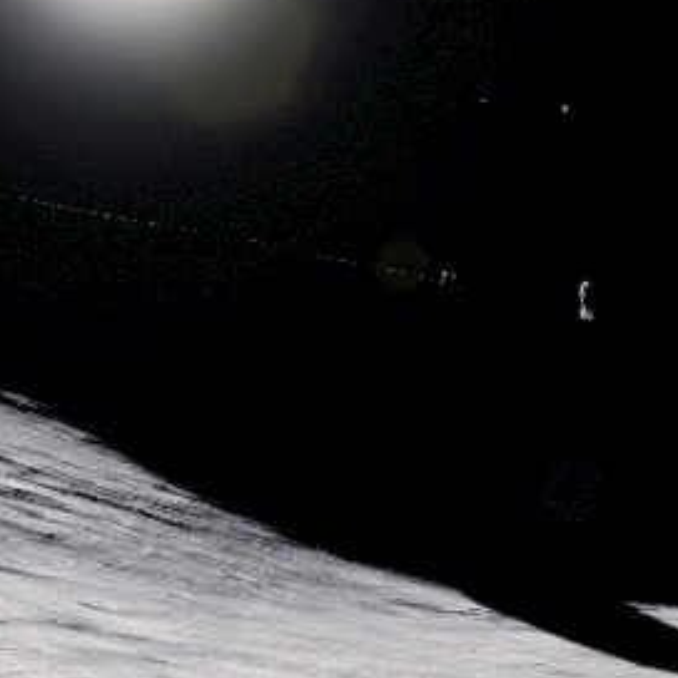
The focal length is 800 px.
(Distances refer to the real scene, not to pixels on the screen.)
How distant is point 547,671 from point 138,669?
7272 mm

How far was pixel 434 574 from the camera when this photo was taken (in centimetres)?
2282

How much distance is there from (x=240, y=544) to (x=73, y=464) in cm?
675

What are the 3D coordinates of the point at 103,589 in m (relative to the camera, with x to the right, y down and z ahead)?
(-3.42, 3.88, 12.83)

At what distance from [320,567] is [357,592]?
2216 mm

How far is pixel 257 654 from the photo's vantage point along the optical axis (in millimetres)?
10626

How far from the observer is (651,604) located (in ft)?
73.8

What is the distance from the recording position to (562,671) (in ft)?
42.8

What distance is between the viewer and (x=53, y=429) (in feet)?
94.8

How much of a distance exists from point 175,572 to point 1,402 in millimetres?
17271

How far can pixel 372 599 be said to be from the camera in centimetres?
1801

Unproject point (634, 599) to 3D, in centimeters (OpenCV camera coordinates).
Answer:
(916, 810, 2303)

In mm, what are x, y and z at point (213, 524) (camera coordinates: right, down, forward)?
(-3133, 5091, 22170)

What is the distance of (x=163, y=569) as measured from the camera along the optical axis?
15.6 metres

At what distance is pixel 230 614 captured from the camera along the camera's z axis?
1321cm

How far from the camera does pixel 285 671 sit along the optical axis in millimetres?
9811
